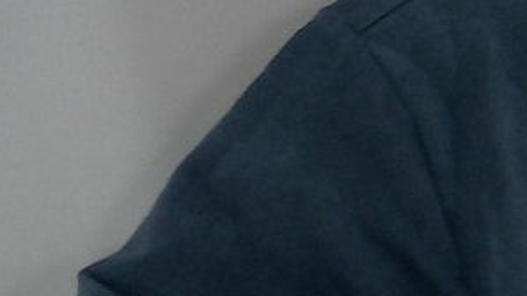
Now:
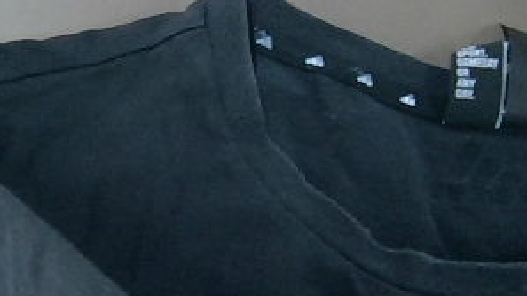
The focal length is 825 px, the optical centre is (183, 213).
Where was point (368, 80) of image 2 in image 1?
out of view
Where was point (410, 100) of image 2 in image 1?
out of view
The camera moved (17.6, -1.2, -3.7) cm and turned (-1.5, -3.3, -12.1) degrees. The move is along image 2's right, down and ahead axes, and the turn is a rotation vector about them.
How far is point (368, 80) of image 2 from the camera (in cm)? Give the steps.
Match in image 1: out of view, so can't triangulate
Depth by eye ≈ 30.3 cm
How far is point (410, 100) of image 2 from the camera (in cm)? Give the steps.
Match in image 1: out of view, so can't triangulate
Depth by eye ≈ 30.6 cm
